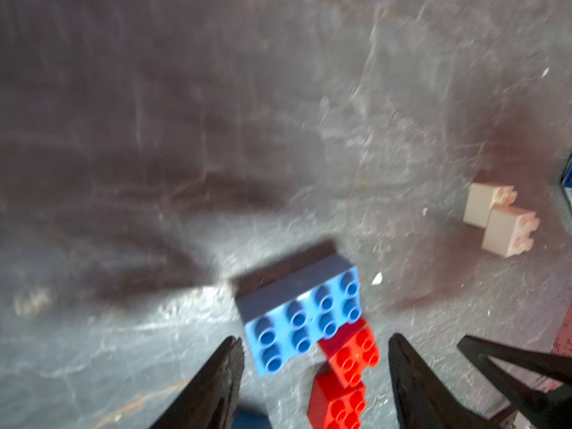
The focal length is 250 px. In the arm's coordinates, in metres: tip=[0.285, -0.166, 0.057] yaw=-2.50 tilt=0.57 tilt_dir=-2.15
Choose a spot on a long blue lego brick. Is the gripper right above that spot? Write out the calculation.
Long blue lego brick: at (296, 312)
Where the gripper would land: (285, 307)
Gap right in the picture ~ 0.004 m
Gap up in the picture ~ -0.002 m
Picture right, in the arm's axes = (cos(yaw), sin(yaw)) = (cos(-2.50), sin(-2.50)) = (-0.801, -0.598)
Picture up, in the arm's axes = (-sin(yaw), cos(yaw)) = (0.598, -0.801)
Move = gap right * picture right + gap up * picture up = 0.004 * (-0.801, -0.598) + (-0.002) * (0.598, -0.801) = (-0.004, -0.001) m
Goal = tip + move = (0.285, -0.166) + (-0.004, -0.001) = (0.281, -0.167) m
Distance to move = sqrt((-0.004)**2 + (-0.001)**2) = 0.004 m
Lined up (within 0.02 m)? 0.004 < 0.02, so yes
